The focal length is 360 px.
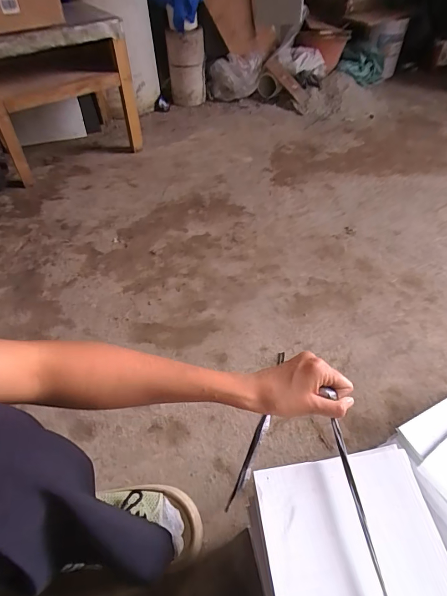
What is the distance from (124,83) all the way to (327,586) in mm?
1332

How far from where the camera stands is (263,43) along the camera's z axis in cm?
159.6

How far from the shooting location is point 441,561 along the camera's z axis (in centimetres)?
31.2

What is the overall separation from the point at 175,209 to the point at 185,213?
3.7cm

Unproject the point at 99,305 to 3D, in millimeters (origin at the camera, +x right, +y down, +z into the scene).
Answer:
(-282, 18, 820)

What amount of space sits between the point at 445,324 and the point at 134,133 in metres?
1.107

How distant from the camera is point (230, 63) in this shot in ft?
4.919

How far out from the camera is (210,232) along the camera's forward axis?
98.9 cm

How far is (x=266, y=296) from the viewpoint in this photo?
0.822 meters

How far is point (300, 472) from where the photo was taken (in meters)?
0.352

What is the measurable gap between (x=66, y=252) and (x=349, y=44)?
1.645m

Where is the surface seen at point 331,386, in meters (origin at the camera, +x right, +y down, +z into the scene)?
(0.110, 0.090, 0.368)

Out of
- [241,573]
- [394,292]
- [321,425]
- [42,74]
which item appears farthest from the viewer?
[42,74]

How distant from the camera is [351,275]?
858 mm

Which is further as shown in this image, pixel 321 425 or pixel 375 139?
pixel 375 139

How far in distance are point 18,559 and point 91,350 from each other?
16.3 centimetres

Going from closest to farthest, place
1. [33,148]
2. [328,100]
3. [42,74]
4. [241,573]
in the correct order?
1. [241,573]
2. [42,74]
3. [33,148]
4. [328,100]

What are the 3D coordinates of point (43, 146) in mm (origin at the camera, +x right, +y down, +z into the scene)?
(-670, -565, 1346)

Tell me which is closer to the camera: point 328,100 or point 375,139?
point 375,139

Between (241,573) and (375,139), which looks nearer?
(241,573)

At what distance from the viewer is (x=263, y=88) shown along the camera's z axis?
1555mm

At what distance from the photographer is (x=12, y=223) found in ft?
3.399

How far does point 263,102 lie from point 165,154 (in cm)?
60.1
